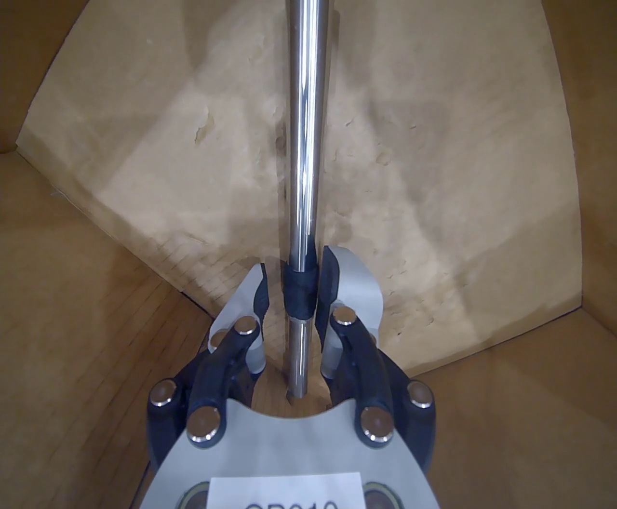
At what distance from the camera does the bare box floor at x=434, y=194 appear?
11.5 centimeters
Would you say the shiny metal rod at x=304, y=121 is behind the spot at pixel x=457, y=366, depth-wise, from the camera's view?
no
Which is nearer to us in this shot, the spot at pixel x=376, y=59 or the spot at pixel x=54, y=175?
the spot at pixel x=376, y=59
